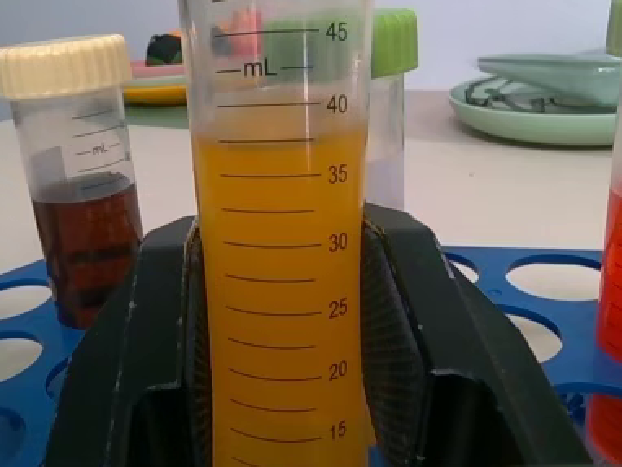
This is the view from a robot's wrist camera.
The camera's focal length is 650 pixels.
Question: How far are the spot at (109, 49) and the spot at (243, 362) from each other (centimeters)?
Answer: 8.9 centimetres

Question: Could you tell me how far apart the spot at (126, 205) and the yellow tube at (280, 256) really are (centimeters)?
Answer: 8.6 centimetres

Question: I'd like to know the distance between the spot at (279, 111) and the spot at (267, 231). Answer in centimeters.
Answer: 1.6 centimetres

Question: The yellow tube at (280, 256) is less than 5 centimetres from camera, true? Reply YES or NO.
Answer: NO

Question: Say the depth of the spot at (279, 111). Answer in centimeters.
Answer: 8.4 centimetres

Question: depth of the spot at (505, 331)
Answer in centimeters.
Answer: 7.4 centimetres

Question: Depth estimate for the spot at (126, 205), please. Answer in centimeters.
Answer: 16.3 centimetres

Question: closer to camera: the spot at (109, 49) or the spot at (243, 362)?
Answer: The spot at (243, 362)

